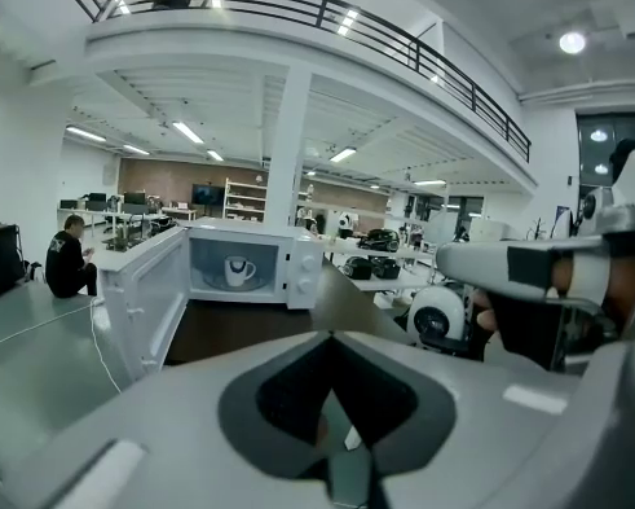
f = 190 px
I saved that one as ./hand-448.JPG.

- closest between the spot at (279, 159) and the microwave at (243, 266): the microwave at (243, 266)
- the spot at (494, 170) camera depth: 2.41 metres
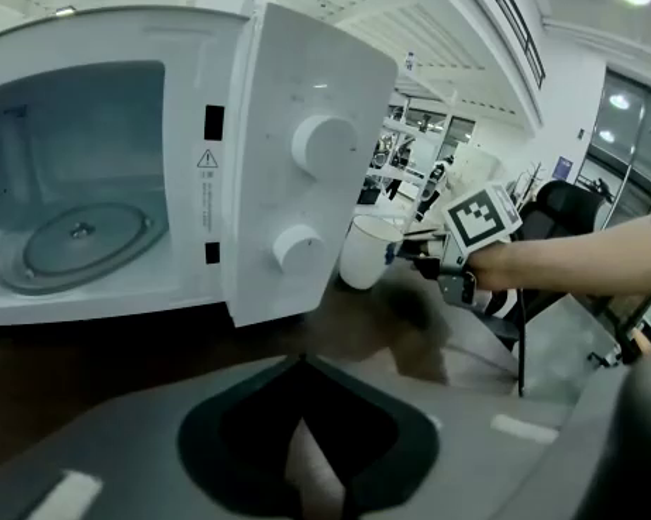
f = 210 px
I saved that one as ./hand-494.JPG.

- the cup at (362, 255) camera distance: 0.29 metres
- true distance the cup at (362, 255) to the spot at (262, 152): 0.21 metres
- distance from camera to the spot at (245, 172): 0.12 metres
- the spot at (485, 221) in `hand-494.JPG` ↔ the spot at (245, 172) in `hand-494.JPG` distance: 0.27 metres
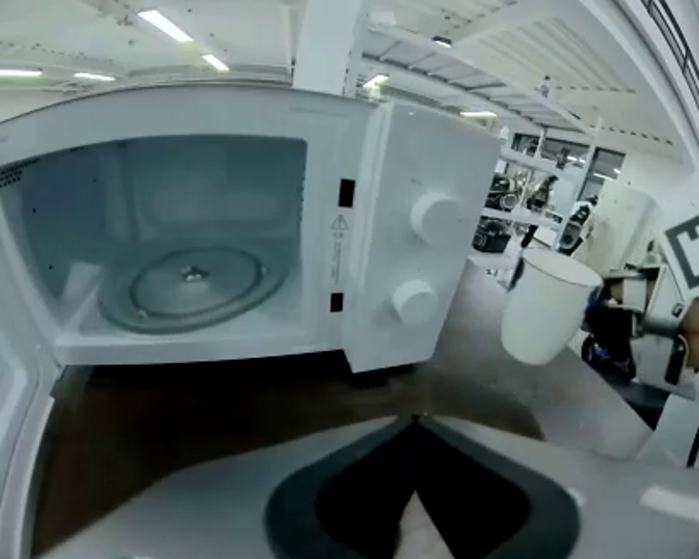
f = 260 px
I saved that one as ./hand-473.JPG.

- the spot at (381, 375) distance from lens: 0.26 metres
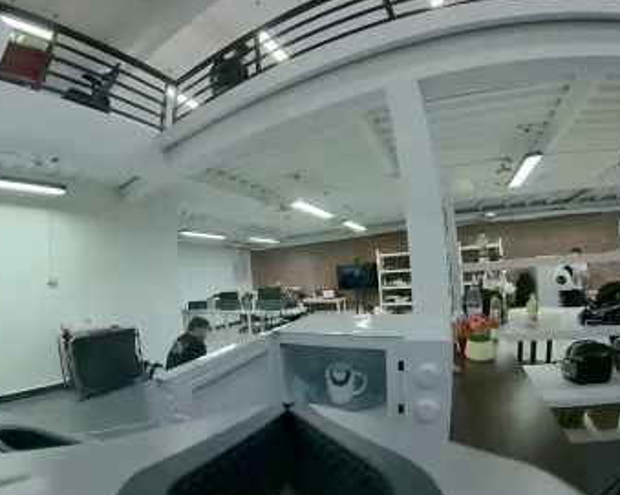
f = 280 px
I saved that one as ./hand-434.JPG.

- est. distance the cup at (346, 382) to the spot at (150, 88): 3.64 metres
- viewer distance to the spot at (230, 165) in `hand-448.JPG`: 5.06 metres
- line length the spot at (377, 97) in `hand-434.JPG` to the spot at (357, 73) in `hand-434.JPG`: 0.21 metres
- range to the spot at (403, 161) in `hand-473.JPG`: 0.17 metres
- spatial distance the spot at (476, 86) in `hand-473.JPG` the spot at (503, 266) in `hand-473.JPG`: 1.38 metres
